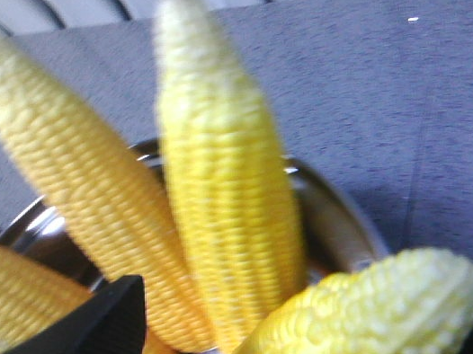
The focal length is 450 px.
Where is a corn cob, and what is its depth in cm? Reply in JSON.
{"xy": [234, 207], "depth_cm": 15.1}
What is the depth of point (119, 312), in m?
0.095
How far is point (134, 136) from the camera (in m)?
0.483
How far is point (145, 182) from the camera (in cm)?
20.1
